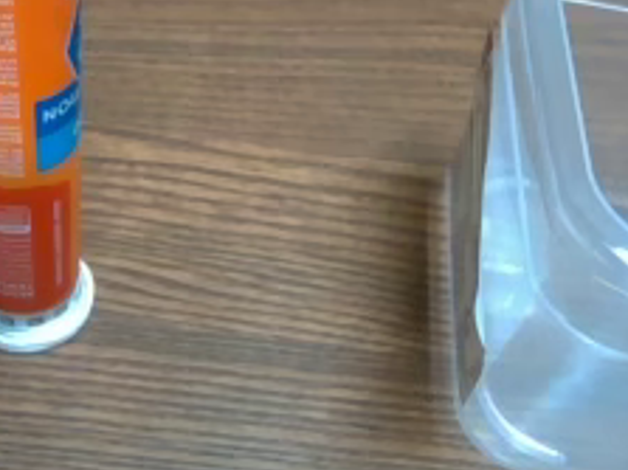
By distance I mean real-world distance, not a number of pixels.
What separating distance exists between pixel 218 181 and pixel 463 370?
94 millimetres

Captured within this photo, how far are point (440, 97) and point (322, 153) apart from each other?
56mm

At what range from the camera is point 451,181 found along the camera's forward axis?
0.304 meters

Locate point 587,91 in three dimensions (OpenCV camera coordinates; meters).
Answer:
(0.084, -0.044, 0.285)

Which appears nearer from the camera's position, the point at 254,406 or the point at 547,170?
the point at 547,170

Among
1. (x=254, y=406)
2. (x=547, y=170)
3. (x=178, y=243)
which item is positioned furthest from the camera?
(x=178, y=243)

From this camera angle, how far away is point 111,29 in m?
0.319

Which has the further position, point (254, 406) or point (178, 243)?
point (178, 243)

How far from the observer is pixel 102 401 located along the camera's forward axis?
231 mm

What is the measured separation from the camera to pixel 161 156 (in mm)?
286

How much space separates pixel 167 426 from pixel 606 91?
0.545 ft

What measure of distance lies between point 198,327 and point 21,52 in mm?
108

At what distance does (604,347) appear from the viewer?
18.1cm

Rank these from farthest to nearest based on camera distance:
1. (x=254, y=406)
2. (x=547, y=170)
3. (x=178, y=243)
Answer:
(x=178, y=243) > (x=254, y=406) > (x=547, y=170)

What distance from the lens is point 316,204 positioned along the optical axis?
0.286 metres

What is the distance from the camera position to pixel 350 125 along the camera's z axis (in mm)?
311

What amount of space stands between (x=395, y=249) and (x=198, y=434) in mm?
87

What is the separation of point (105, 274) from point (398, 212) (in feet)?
0.308

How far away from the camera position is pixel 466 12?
14.30 inches

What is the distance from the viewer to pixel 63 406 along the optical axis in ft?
0.748

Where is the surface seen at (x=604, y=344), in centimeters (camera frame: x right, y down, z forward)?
(5.6, 2.1, 18.0)

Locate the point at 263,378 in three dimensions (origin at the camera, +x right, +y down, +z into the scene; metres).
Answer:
(-0.014, 0.038, 0.244)
